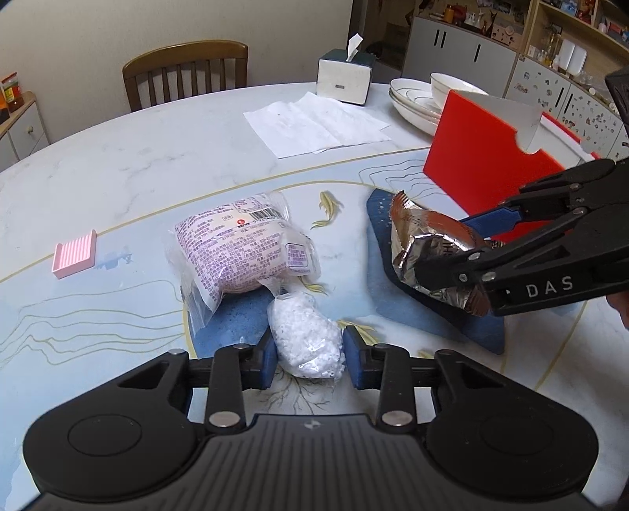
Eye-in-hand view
Give the depth of the point at column 500, row 278 relative to the camera. Measure in centimeters.
About 10.1 cm
Under 60 cm from the camera, the point at column 243, row 121?
Yes
Work out how far the point at column 507, row 74 is from the point at column 185, row 468. Measure in centimeters.
About 224.2 cm
Which is closer: the point at column 491, row 40, the point at column 185, row 468?
The point at column 185, row 468
What's the range from the camera to the point at column 461, row 48 in centimeters?
About 151.5 cm
Of the two, the point at column 507, row 74 and the point at column 195, row 29, which one is farther back?
The point at column 507, row 74
How long would a straight line from the point at column 491, row 40 to the point at column 500, row 278 be in centimeters?
About 226.6 cm
